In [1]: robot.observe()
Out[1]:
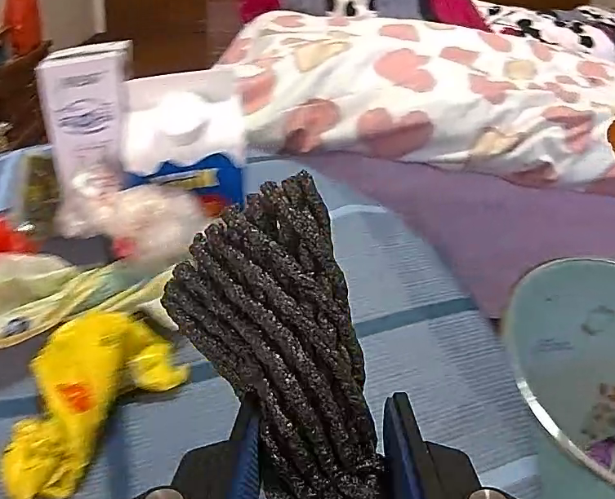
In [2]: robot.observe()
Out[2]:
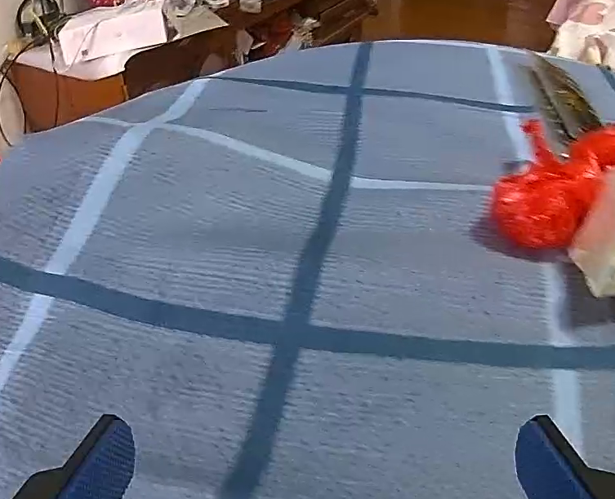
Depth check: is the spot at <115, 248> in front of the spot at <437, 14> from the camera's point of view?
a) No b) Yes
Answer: b) Yes
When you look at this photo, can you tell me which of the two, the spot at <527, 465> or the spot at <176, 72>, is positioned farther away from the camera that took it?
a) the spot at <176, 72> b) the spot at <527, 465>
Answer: a) the spot at <176, 72>
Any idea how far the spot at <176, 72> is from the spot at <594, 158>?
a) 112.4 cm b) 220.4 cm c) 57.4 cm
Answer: a) 112.4 cm
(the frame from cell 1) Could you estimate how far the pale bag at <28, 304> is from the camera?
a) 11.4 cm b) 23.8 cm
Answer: b) 23.8 cm
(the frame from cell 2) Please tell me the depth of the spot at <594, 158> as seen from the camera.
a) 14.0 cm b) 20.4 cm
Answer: b) 20.4 cm
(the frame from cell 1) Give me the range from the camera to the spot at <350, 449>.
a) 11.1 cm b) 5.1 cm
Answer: a) 11.1 cm
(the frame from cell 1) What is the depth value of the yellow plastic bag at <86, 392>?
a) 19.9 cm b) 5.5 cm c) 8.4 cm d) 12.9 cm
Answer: a) 19.9 cm
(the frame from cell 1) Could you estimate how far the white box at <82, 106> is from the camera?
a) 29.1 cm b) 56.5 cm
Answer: a) 29.1 cm
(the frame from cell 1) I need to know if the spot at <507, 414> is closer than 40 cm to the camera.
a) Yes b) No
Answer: a) Yes
